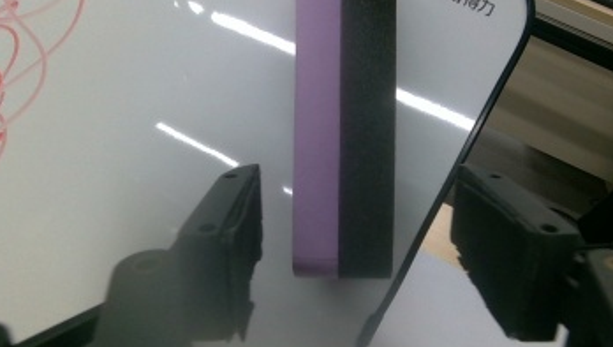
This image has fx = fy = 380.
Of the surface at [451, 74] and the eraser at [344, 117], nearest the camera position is the eraser at [344, 117].
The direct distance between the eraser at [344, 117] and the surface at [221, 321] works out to 2.4 inches.
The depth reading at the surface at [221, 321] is 3.0 inches.
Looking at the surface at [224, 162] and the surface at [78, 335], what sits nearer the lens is the surface at [78, 335].
